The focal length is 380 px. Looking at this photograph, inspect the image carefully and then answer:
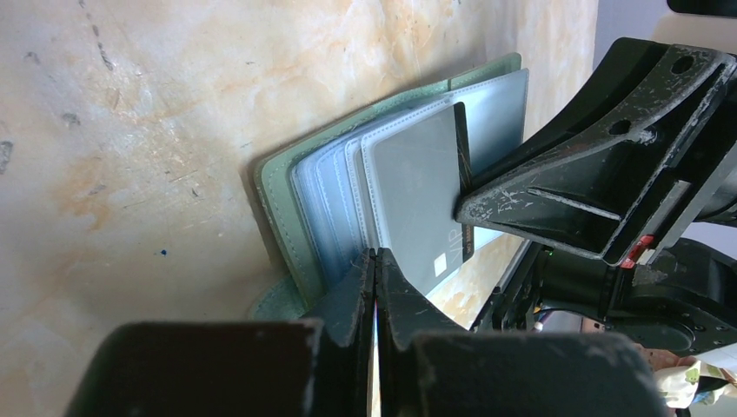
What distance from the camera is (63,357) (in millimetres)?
82

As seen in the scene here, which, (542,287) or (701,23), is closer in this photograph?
(701,23)

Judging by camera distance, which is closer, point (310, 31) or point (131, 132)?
point (131, 132)

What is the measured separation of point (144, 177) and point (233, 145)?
25 mm

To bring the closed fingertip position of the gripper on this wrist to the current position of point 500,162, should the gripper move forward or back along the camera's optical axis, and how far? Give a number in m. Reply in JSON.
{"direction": "forward", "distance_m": 0.033}

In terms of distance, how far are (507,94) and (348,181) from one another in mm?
100

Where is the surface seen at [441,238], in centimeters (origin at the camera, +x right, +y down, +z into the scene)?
(3.2, 1.4, 18.0)

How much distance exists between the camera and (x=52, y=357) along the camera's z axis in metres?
0.080

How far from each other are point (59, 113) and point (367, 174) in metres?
0.087

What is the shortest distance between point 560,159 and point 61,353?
0.585 ft

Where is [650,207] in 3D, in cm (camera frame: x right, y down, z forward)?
(12.5, -0.1, 16.9)

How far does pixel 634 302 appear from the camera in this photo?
295mm

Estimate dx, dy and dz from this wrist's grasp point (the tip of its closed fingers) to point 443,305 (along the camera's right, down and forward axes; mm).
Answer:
(43, 42, 87)

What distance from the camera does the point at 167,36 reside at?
0.087m

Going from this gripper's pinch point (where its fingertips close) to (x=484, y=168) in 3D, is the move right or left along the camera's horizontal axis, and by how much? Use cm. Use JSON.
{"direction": "right", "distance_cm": 5.5}

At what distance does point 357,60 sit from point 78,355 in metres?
0.120

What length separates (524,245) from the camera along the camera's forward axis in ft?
1.148

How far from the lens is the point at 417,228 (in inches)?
6.50

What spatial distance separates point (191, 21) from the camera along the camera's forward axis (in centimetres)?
9.1

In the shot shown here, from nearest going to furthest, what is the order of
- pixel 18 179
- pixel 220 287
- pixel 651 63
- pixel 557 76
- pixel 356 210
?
pixel 18 179
pixel 220 287
pixel 356 210
pixel 651 63
pixel 557 76

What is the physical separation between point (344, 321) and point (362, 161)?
6.9cm

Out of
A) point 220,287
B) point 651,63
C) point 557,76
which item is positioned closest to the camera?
point 220,287

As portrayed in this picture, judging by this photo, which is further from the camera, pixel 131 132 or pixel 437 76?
pixel 437 76

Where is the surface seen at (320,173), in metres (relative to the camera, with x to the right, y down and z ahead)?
(-0.018, -0.011, 0.123)

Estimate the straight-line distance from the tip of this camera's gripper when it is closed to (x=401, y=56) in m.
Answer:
0.084

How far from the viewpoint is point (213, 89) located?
3.84 inches

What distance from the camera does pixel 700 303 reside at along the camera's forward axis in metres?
0.267
